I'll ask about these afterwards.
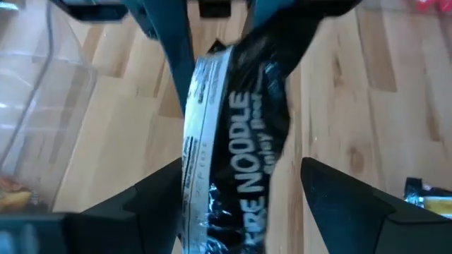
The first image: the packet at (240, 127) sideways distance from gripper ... 0.6 centimetres to the left
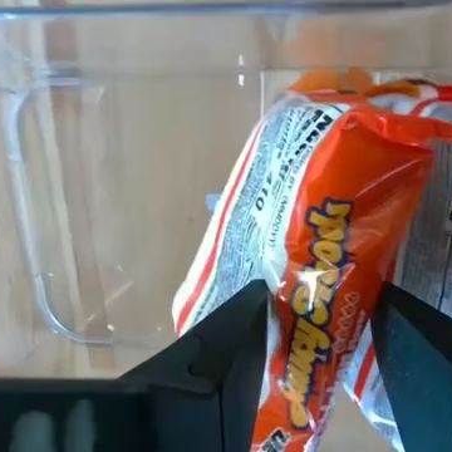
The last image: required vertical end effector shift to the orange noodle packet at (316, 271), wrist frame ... 1.5 centimetres up
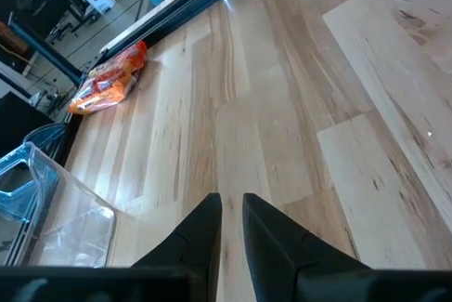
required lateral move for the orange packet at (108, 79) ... left
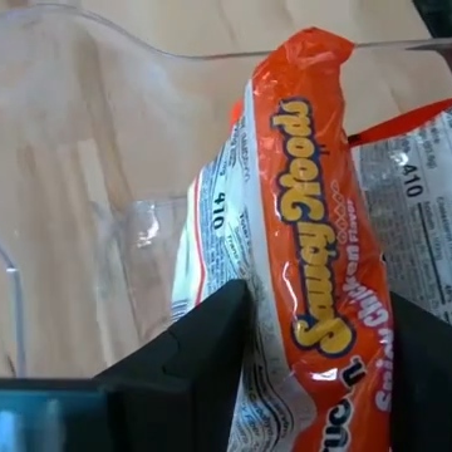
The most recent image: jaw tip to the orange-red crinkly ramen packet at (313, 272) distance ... 3.4 centimetres
